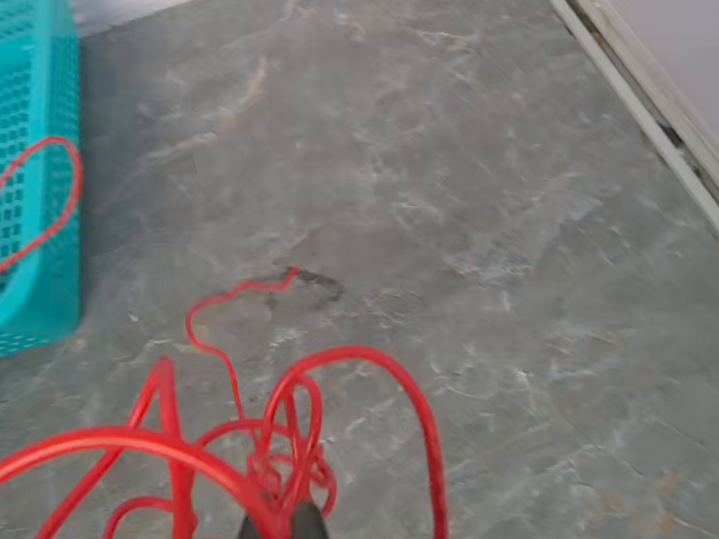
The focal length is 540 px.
Quick one: depth of pixel x=453, y=51, in centimeters? Answer in JSON. Answer: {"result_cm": 41}
Relative to the camera, is pixel x=136, y=0 nearer than pixel x=424, y=132? Answer in JSON. Answer: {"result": false}
Give the depth of pixel x=541, y=80 relative to the camera. (Unit: centimeters) Answer in JSON. Answer: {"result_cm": 40}
